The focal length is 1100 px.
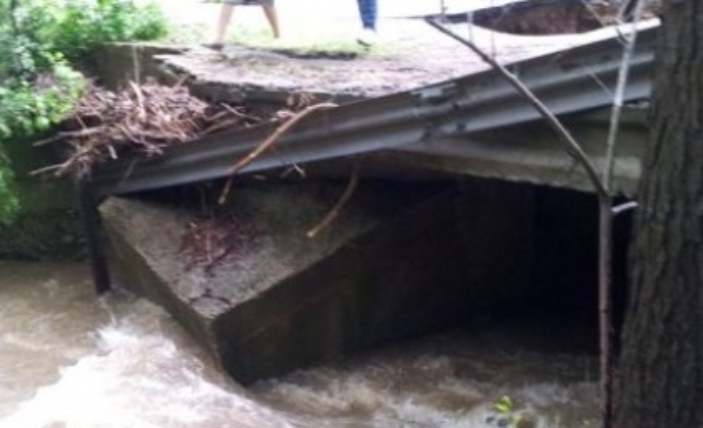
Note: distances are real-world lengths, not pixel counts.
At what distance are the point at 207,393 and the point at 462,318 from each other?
2.16 m

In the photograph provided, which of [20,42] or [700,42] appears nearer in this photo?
[700,42]

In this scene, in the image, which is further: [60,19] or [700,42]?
[60,19]

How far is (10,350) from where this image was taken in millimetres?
7957

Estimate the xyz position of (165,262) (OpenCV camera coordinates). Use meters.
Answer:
(-1.32, 0.34, 7.75)

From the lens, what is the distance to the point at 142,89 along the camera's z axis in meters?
8.17

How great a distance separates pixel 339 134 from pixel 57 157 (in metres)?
3.61

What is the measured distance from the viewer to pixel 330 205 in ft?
24.9

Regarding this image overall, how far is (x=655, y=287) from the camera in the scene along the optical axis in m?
3.55

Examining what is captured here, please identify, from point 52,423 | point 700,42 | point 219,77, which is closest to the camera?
point 700,42

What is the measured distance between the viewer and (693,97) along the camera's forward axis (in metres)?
3.39

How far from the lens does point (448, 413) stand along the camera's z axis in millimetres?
7051

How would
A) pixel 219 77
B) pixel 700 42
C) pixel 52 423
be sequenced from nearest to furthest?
pixel 700 42 < pixel 52 423 < pixel 219 77

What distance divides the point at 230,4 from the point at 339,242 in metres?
2.39

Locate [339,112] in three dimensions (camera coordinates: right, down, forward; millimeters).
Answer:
(-77, -621, 6726)

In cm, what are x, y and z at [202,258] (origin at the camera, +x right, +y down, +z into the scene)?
(-104, 31, 762)

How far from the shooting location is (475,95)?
609cm

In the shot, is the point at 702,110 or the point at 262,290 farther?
the point at 262,290

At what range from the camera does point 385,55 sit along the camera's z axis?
7997 mm

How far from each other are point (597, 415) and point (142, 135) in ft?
12.1

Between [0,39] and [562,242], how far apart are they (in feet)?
15.9

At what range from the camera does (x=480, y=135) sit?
640 centimetres

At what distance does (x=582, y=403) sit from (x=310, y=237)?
208cm
